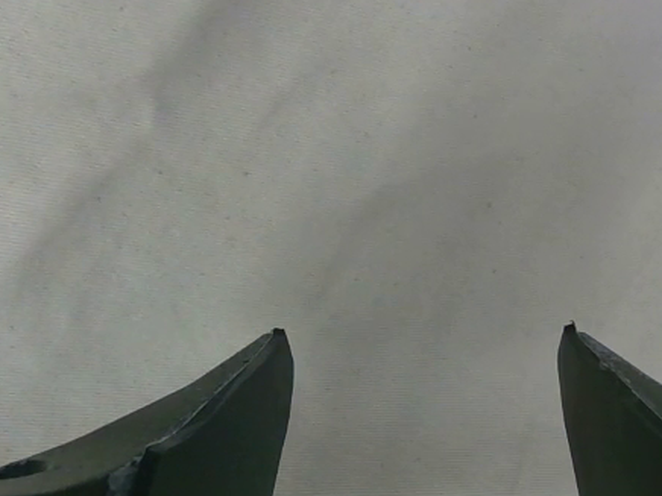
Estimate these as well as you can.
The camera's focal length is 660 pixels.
1. I'd like the distance from the camera to the point at (201, 114).
1: 32.8 centimetres
2: 15.5 centimetres
2
2. Depth reading at the point at (407, 449)?
1: 10.4 centimetres
2: 6.0 centimetres
3: 31.5 centimetres
4: 18.1 centimetres
4
3. How far away does the point at (46, 399) sit from the point where this was shot?
1: 29.9 centimetres
2: 55.9 centimetres
3: 8.5 centimetres
4: 16.0 centimetres
4
4. Report the depth value at the point at (158, 169).
1: 3.4 centimetres
2: 1.6 centimetres
3: 15.5 centimetres
4: 7.2 centimetres
3
